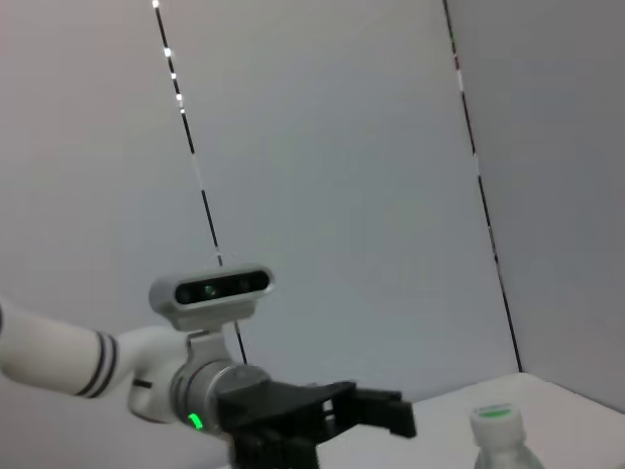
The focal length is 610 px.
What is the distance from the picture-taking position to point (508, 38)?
787mm

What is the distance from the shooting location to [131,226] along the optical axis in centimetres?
83.2

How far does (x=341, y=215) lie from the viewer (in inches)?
34.83

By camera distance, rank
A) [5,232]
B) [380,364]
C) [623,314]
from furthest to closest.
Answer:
[380,364] > [5,232] > [623,314]

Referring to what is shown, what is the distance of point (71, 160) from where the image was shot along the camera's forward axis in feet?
2.670

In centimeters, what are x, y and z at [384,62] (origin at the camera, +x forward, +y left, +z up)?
(88.8, -10.4, 25.0)

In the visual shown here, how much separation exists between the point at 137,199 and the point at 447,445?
0.511m

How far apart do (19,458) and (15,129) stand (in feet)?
1.398

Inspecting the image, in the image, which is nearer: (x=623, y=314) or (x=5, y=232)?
(x=623, y=314)

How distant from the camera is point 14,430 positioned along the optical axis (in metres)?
0.807

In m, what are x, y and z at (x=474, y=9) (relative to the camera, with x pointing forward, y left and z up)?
(0.850, -0.223, 0.311)

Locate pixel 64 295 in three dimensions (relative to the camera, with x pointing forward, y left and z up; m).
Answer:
(0.820, 0.327, -0.081)

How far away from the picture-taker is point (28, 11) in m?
0.800

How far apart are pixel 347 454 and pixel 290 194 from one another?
0.358 meters

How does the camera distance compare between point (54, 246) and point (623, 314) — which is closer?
point (623, 314)

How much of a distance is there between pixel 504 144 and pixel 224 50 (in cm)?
40.6

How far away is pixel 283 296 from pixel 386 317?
15.8 cm

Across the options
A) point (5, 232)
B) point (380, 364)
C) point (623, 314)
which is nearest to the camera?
point (623, 314)

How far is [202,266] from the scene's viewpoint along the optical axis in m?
0.852

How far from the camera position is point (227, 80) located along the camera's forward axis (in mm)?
849

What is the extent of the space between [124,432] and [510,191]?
623 millimetres

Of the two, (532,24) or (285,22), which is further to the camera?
(285,22)

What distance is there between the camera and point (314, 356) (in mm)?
889
